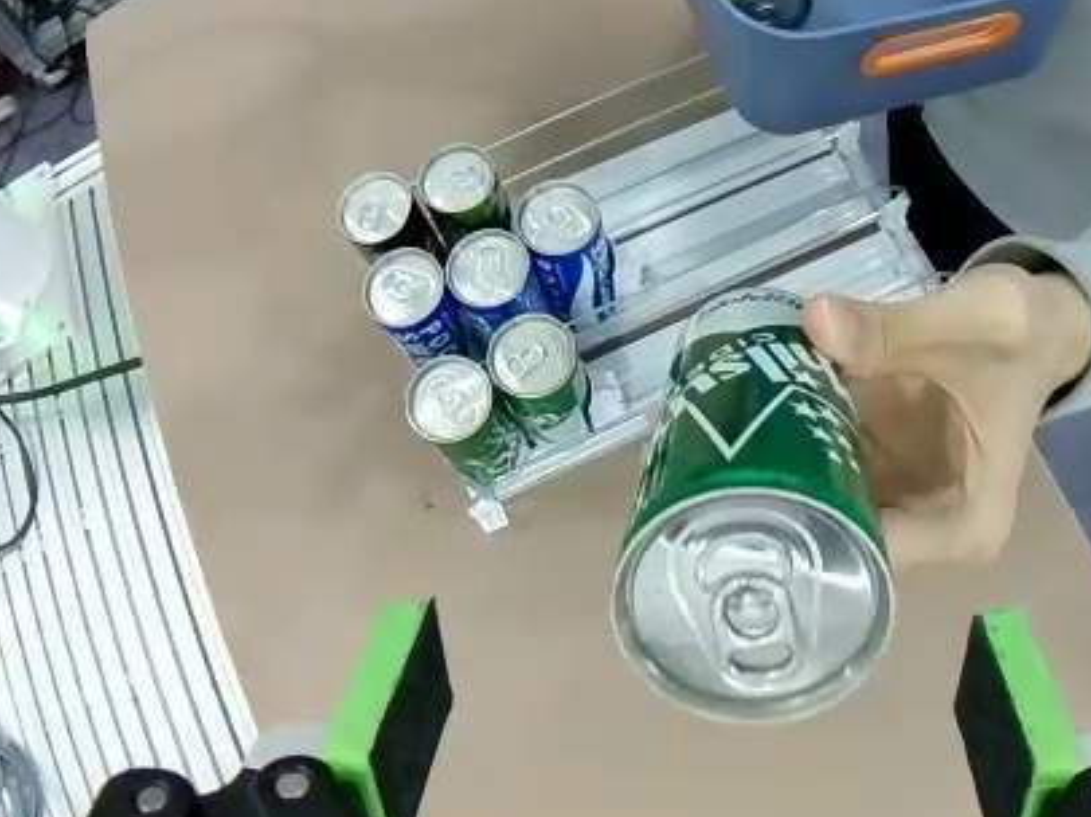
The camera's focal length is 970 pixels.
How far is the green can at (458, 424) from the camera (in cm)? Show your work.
Actual span ~ 4.5 cm
Opposite edges: (434, 443), (496, 396)
Span in pixels = sqrt((496 - 434)**2 + (443 - 396)**2) = 78 px
Distance from the camera = focal length * actual span / span in pixels = 970 * 4.5 / 78 = 56.0 cm
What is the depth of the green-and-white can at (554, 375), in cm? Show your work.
Actual span ~ 4.8 cm
Opposite edges: (504, 394), (582, 365)
Span in pixels = sqrt((582 - 504)**2 + (394 - 365)**2) = 83 px
Distance from the camera = focal length * actual span / span in pixels = 970 * 4.8 / 83 = 56.1 cm
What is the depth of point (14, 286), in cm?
83.0
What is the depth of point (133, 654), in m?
0.759
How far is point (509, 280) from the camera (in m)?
0.567
